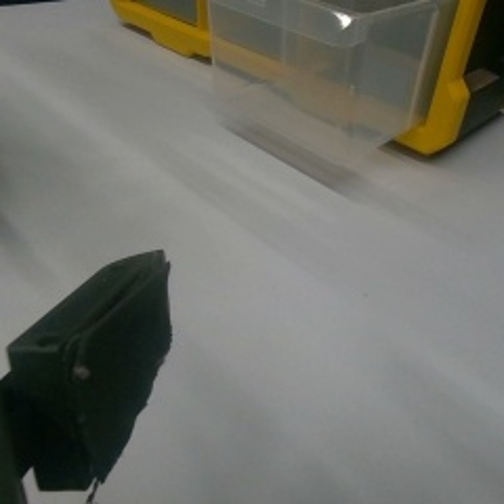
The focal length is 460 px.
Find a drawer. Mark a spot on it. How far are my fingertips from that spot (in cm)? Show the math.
Where the fingertips would meet: pixel (343, 277), depth ≈ 11.2 cm
Drawer: pixel (326, 72), depth ≈ 22.8 cm
Ahead = object depth − fingertip depth = 22.8 − 11.2 = 11.6 cm
Right of the fingertips ≈ 0.1 cm
Down from the fingertips ≈ -9.6 cm
Total distance = √(ahead² + right² + down²) = √(11.6² + 0.1² + (-9.6)²) = 15.1 cm
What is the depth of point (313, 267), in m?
0.223
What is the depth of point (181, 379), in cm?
17.0
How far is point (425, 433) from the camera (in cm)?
16.2
